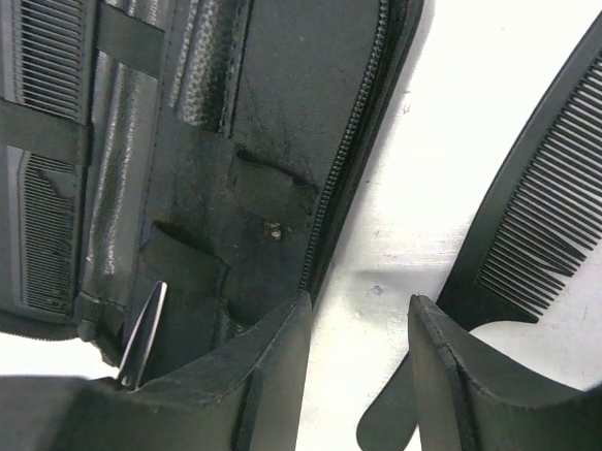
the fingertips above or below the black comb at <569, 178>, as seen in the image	below
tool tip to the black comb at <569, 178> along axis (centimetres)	1.7
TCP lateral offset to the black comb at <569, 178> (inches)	right: 2.4
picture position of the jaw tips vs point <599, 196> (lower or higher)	lower
